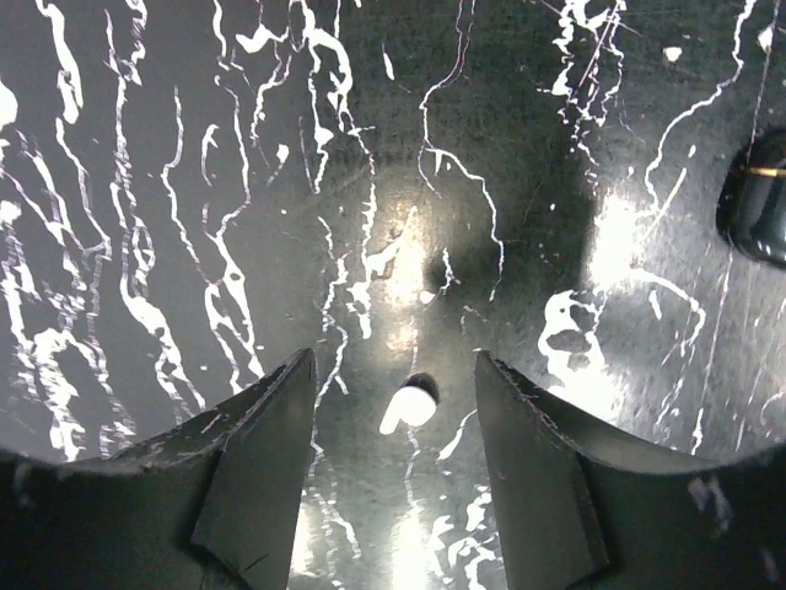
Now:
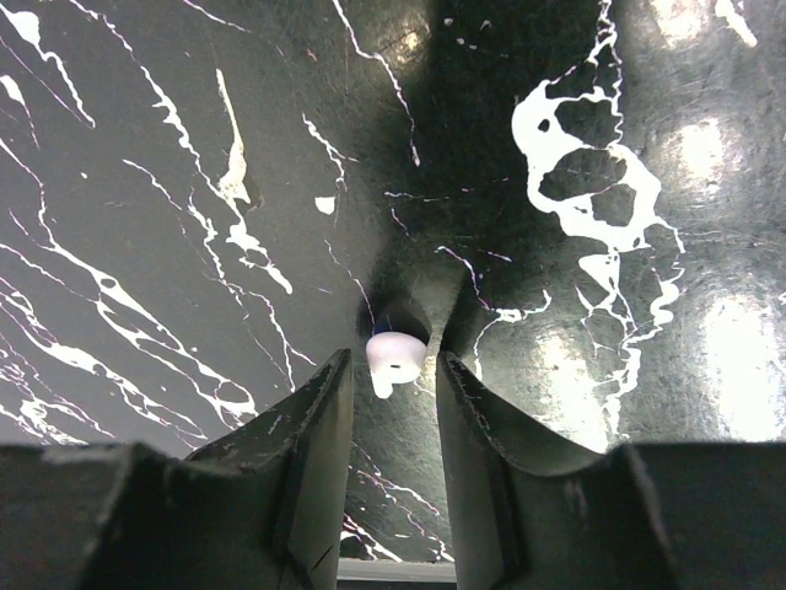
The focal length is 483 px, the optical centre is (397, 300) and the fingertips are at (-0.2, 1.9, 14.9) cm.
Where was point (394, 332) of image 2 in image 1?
[419, 389]
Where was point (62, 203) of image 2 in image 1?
[251, 218]
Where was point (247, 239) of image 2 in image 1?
[362, 293]
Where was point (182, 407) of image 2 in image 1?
[205, 389]
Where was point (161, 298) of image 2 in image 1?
[267, 303]
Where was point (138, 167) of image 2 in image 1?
[324, 225]
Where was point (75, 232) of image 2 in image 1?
[243, 237]
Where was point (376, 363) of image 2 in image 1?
[394, 406]
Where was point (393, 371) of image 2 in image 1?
[404, 415]
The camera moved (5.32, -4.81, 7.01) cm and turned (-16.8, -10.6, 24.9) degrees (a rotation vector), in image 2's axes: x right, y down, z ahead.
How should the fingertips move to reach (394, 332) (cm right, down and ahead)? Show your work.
Match in image 1: (419, 389)
Lens distortion: small
With the camera's turn undone = (419, 389) rotated by (16.8, 10.6, -24.9) degrees = (513, 213)
Shift in x = 513 - 394 = 119 px
Pixels from centre = 513 - 397 = 116 px
Depth = (focal length × move right - pixels from centre × move ahead) / shift = (483 × 5.32 - 116 × 7.01) / 119 = (2569.56 - 813.16) / 119 = 1756.4 / 119 = 14.8 cm
Right of the camera = (x - centre x) × depth / focal length = (394 - 397) × 14.8 / 483 = -0.1 cm
Down from the camera = (y - centre y) × depth / focal length = (332 - 300) × 14.8 / 483 = 1.0 cm
Offset = (right, down, depth) - fingertips = (-0.1, 1.0, 14.8) - (-0.2, 1.9, 14.9) = (0.1, -0.9, -0.1) cm
Between the fingers? maybe
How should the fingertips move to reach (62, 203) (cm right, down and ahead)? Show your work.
Match in image 1: (251, 218)
Lens distortion: small
With the camera's turn undone = (251, 218) rotated by (16.8, 10.6, -24.9) degrees = (283, 127)
Shift in x = 283 - 62 = 221 px
Pixels from centre = 283 - 397 = -114 px
Depth = (focal length × move right - pixels from centre × move ahead) / shift = (483 × 5.32 - (-114) × 7.01) / 221 = (2569.56 - (-799.14)) / 221 = 3368.7 / 221 = 15.2 cm
Right of the camera ≈ -10.7 cm
Down from the camera ≈ -3.1 cm
Offset = (right, down, depth) - fingertips = (-10.7, -3.1, 15.2) - (-0.2, 1.9, 14.9) = (-10.5, -5.0, 0.3) cm
Between the fingers? no
